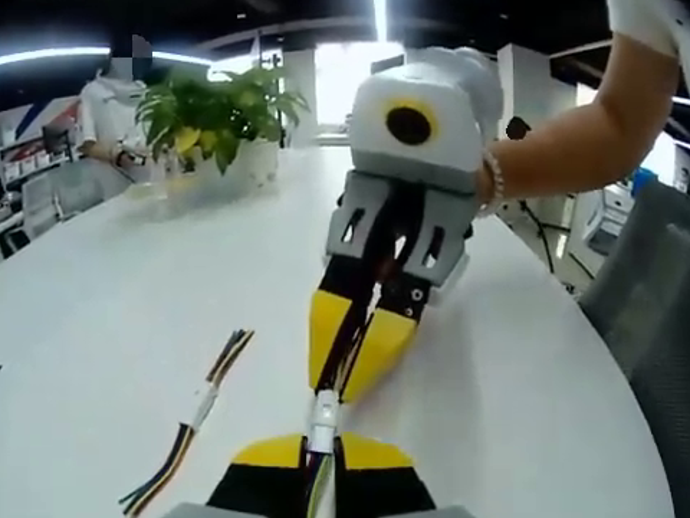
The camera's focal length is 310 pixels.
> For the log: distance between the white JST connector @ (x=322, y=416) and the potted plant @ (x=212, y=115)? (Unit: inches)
22.9 in or so.
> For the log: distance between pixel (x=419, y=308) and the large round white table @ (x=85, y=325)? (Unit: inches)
12.1 in or so.
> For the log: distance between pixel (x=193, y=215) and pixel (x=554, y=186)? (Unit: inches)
22.2 in or so.
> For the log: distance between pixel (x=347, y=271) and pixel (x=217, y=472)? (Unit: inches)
5.0 in or so.
